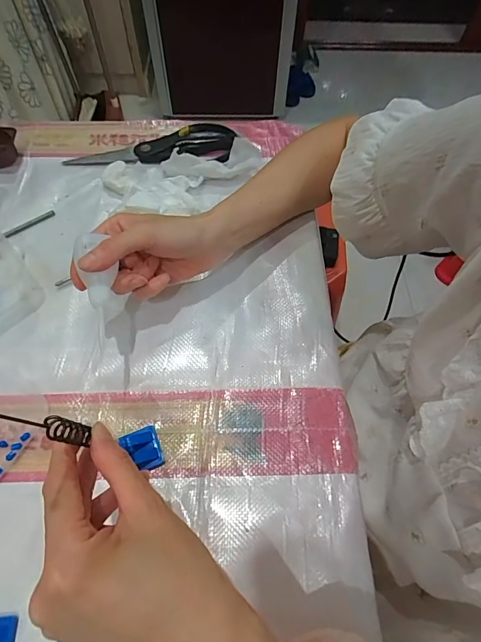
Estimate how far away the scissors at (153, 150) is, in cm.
50.3
